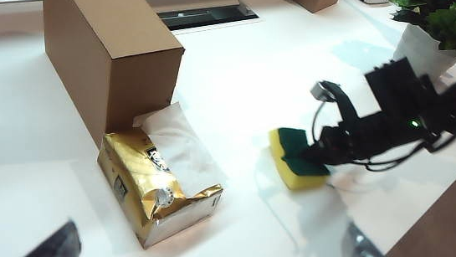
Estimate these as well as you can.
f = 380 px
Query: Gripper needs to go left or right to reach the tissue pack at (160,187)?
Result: left
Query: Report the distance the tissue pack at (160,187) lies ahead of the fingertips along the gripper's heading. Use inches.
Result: 10.1
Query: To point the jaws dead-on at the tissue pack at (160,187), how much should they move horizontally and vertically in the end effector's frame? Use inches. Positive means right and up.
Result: (-3.6, -9.2)
